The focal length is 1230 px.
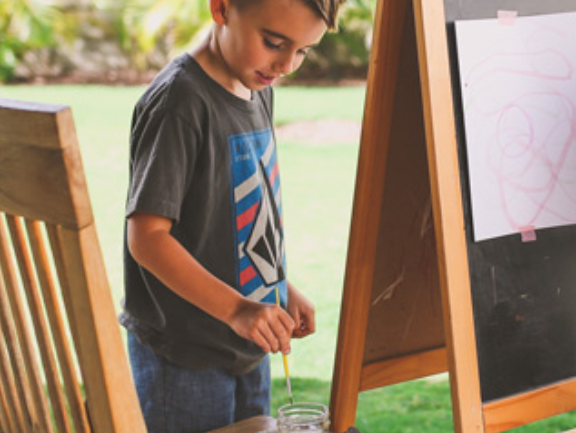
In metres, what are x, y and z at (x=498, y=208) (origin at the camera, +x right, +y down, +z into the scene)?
(0.36, -0.01, 2.11)

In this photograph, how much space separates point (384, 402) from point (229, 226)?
2.59 meters

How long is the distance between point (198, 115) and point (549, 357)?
2.56 feet

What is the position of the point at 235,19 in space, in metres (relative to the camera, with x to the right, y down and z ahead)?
(-0.09, -0.33, 2.07)

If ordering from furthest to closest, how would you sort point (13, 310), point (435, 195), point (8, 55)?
point (8, 55), point (435, 195), point (13, 310)

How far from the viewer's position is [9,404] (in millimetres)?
1551

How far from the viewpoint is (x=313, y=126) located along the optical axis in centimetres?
962

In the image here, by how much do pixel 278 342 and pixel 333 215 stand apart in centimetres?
534

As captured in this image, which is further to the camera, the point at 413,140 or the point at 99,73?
the point at 99,73

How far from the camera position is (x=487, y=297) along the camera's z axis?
2.11 meters

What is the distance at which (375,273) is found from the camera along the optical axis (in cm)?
222

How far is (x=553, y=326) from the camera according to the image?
224cm

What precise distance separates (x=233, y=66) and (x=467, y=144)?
42 cm

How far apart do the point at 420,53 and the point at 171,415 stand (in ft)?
2.60

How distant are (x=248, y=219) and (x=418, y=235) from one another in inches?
12.9

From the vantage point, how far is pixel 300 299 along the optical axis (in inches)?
87.0

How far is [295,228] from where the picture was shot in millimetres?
6956

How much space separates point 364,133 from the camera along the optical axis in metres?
2.06

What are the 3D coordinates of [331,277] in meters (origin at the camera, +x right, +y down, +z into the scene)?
(0.22, 0.30, 6.10)

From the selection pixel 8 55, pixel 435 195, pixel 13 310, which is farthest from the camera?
pixel 8 55

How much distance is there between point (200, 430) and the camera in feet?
7.37

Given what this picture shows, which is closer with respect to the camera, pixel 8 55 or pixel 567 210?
pixel 567 210

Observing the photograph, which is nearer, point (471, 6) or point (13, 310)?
point (13, 310)
